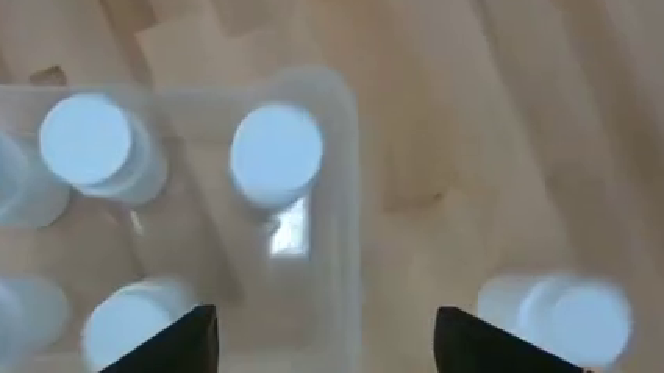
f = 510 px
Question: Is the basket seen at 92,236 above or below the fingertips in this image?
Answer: above

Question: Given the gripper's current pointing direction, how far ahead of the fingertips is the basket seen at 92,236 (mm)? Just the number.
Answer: 143

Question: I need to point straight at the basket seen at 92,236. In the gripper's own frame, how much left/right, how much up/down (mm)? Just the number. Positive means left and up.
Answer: [106, -29]

